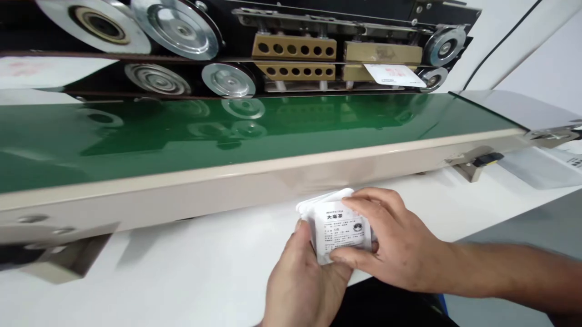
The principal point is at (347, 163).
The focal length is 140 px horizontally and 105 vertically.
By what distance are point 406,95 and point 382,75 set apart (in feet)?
0.391

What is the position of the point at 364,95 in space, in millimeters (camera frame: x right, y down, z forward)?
(29, -150, 241)

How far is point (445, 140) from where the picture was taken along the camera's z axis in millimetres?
162

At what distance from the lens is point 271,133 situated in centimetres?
25.0

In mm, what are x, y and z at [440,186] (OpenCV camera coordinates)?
(186, 61, 288)

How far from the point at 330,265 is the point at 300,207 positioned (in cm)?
9.2

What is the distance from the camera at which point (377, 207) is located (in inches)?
5.46

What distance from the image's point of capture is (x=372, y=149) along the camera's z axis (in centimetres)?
14.4

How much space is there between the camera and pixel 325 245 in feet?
0.524

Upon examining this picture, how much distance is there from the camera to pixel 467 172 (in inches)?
11.04

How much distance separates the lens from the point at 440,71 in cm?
23.2

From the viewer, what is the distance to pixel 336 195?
0.571 ft

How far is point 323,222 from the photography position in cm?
15.9

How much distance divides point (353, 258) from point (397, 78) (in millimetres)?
265

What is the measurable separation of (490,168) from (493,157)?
0.175 meters

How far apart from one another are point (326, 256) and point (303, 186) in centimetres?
10.8

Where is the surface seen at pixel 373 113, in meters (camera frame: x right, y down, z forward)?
(0.048, -0.123, 0.266)
